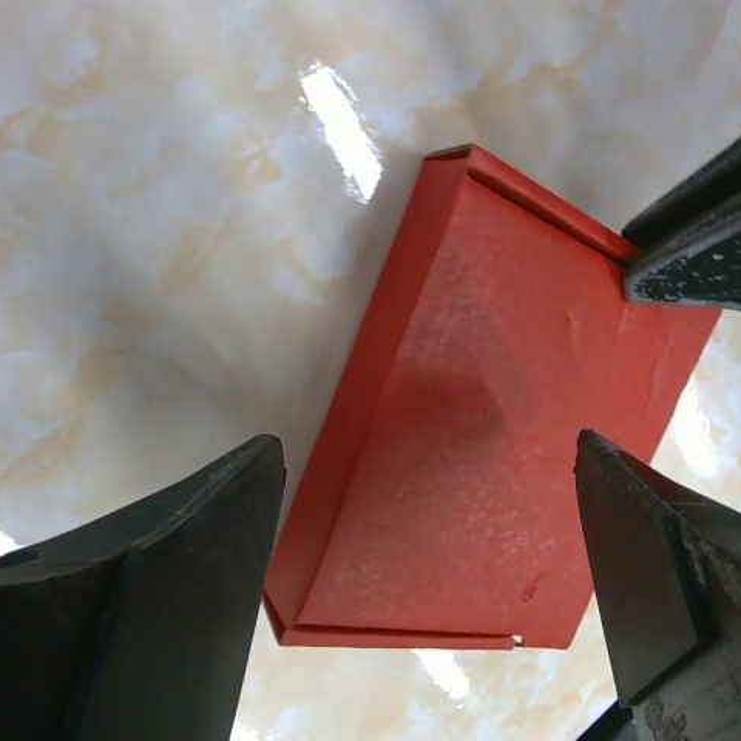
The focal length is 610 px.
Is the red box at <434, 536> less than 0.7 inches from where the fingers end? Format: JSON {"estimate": false}
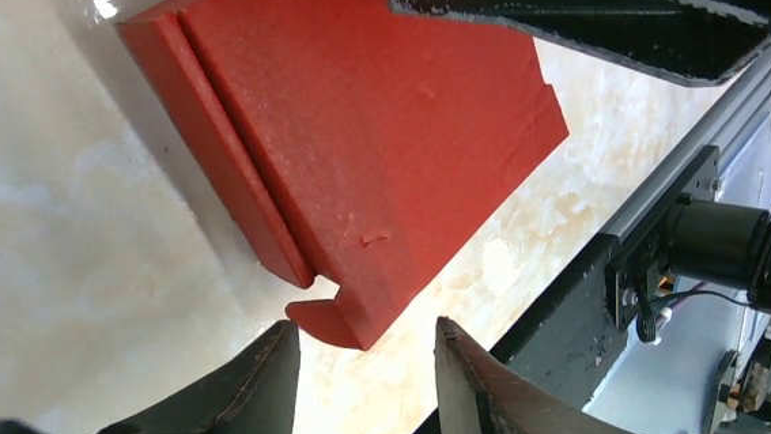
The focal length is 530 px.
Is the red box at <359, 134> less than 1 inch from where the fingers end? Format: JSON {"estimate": false}
